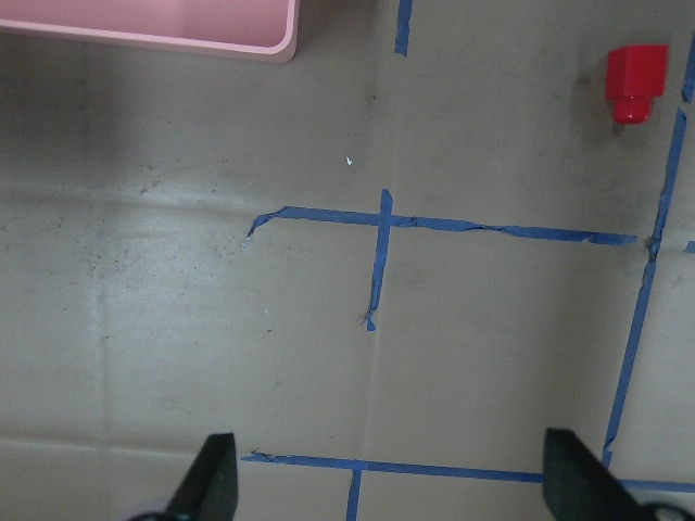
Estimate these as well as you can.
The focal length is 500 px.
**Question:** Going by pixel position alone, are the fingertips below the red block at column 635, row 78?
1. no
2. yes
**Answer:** 2

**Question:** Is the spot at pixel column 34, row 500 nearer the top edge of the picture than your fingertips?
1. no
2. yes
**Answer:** 1

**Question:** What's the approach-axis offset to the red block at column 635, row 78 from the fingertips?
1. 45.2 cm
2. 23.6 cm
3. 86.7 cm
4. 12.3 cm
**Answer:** 2

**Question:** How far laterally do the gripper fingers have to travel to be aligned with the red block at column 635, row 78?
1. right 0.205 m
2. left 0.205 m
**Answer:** 1

